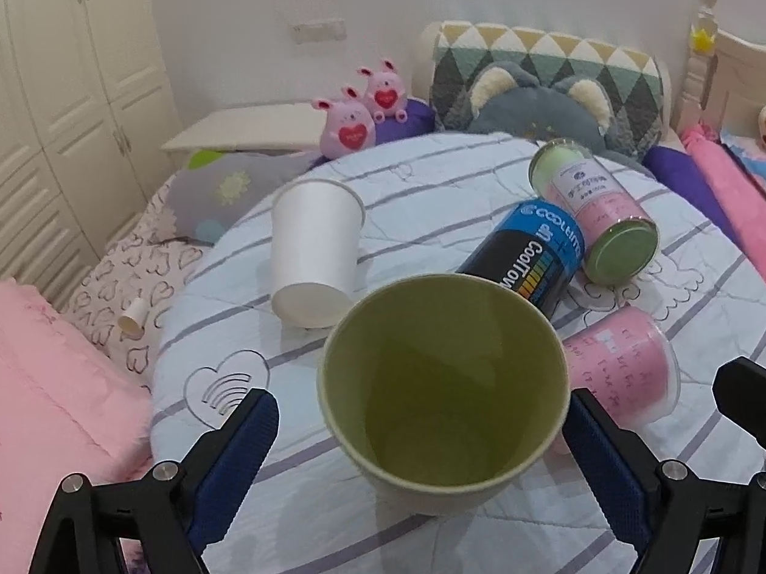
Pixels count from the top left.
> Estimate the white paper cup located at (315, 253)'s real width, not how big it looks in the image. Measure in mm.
58
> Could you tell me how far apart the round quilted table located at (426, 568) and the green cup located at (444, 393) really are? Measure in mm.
88
